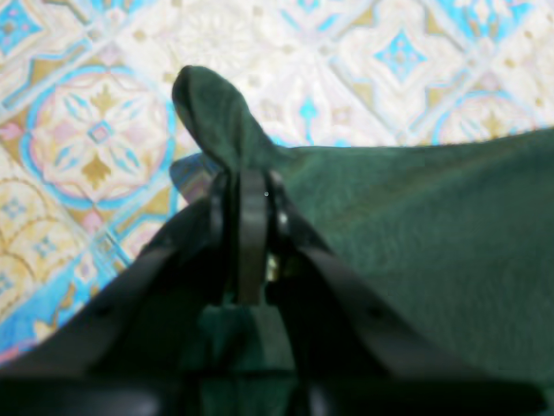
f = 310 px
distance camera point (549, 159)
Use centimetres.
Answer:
20.8 centimetres
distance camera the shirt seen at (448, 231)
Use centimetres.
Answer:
18.9 centimetres
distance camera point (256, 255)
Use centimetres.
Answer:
9.5 centimetres
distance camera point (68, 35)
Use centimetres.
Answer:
18.1 centimetres
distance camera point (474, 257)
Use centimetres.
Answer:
19.1 centimetres
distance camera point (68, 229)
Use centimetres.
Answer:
16.5 centimetres
